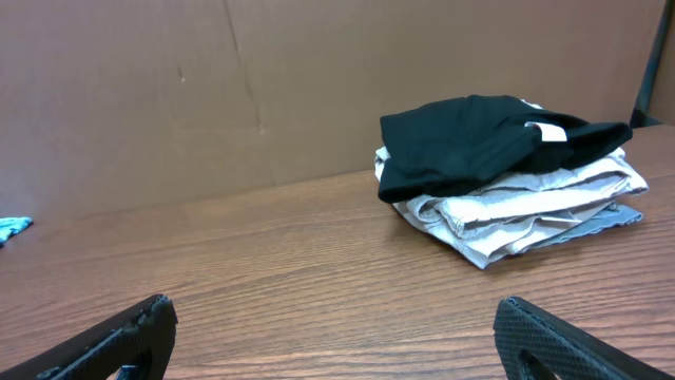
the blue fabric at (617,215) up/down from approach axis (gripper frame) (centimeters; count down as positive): +10.4
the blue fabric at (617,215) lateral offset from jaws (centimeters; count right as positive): +29.8
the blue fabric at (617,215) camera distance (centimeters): 35.9
